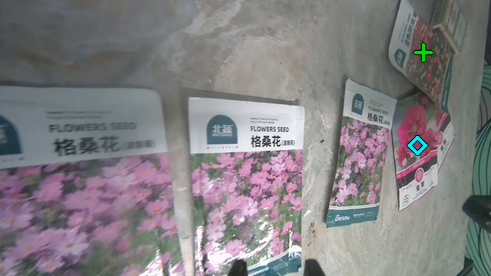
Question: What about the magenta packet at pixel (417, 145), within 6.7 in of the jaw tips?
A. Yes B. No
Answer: B. No

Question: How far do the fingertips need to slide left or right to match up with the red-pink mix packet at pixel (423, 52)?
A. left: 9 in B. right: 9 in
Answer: B. right: 9 in

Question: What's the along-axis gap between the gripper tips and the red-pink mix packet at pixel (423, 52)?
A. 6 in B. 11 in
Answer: B. 11 in

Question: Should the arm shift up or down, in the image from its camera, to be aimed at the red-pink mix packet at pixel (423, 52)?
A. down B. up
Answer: B. up

